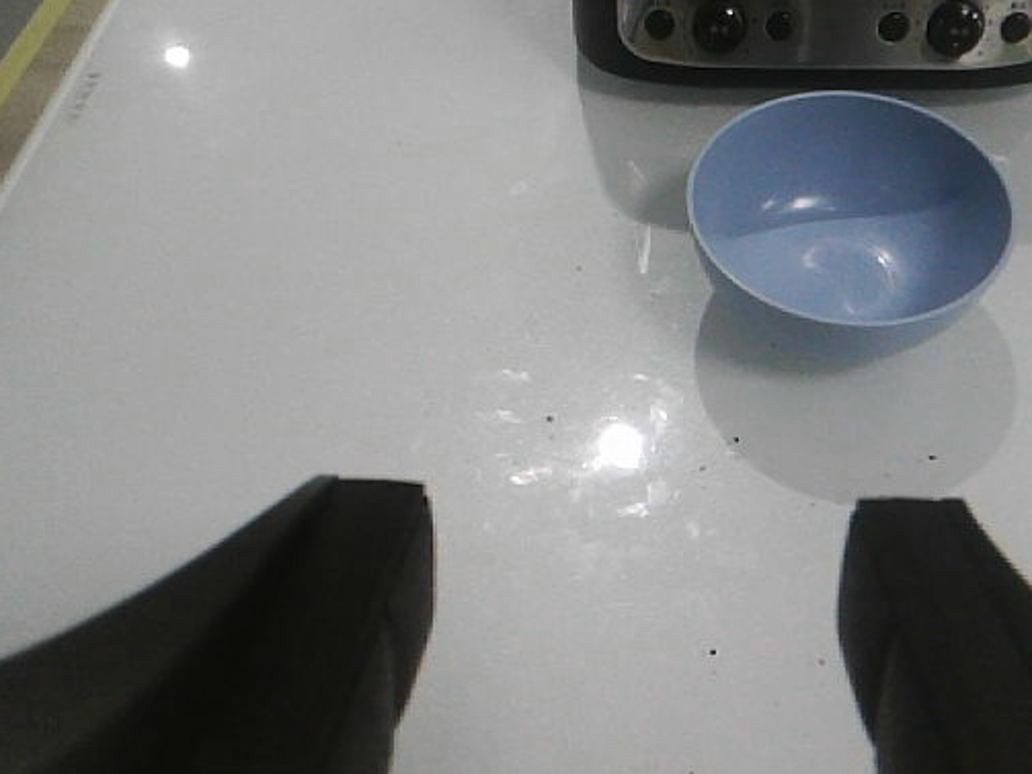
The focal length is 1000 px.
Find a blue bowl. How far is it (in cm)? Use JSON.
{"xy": [844, 206], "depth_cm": 47.9}
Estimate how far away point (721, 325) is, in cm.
45.1
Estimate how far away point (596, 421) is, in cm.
42.0
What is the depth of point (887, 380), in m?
0.429
